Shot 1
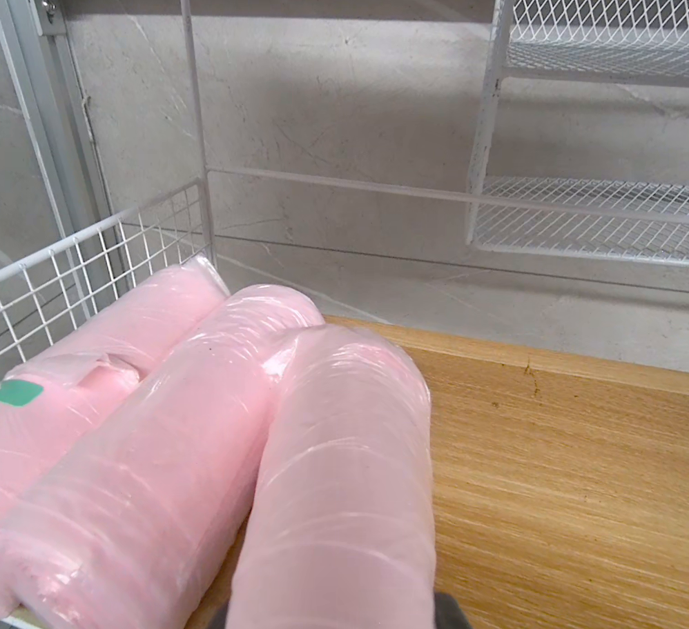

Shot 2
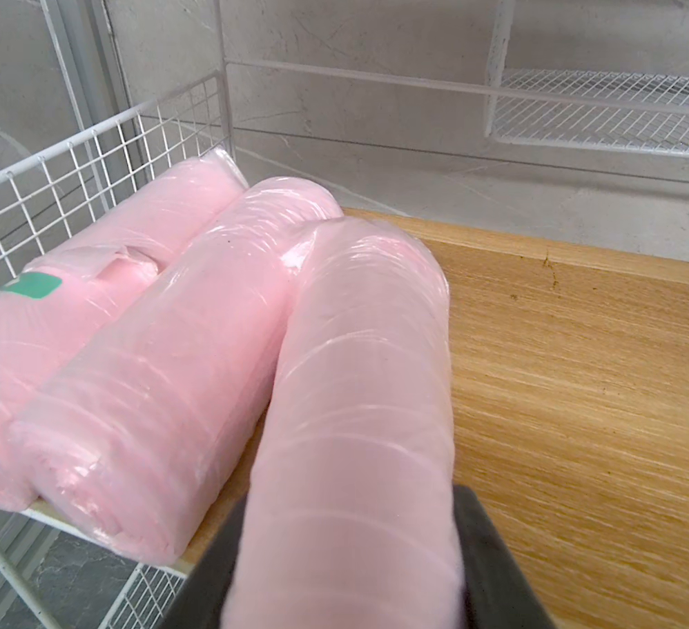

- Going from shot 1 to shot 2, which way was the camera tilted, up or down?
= down
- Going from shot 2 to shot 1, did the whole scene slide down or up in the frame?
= down
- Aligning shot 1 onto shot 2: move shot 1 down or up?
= up
